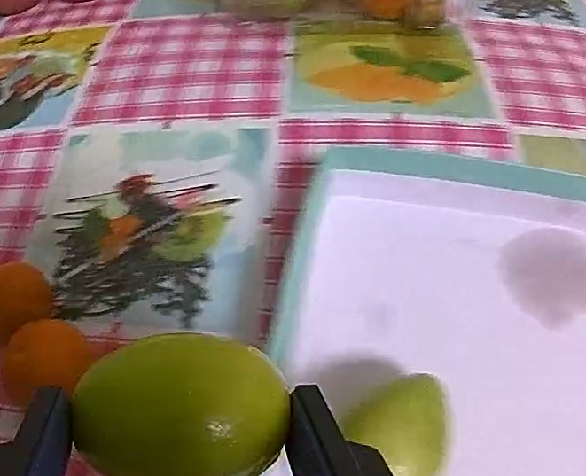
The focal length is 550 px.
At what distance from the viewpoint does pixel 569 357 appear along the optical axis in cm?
20.0

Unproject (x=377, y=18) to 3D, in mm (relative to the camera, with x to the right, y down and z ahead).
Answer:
(59, -139, 327)

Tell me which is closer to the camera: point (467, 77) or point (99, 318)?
point (99, 318)

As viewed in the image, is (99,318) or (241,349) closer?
(241,349)

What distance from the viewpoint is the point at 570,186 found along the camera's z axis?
22.3cm

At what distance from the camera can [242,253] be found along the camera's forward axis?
240mm

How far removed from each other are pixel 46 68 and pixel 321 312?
0.255 m

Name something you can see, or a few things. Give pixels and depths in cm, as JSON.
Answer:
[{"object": "paler green fruit", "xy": [402, 431], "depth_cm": 15.4}]

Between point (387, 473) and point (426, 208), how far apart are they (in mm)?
171

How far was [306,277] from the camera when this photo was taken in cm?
22.3

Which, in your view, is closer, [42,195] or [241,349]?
[241,349]

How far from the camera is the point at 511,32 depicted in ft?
1.096

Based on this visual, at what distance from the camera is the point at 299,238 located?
0.676 feet

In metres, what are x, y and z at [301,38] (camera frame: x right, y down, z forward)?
(0.009, -0.125, 0.329)

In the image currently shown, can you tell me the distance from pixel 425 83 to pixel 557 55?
10.8cm

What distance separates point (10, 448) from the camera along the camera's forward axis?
0.265 ft

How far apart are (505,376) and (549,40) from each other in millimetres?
245

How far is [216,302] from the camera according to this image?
0.745 feet
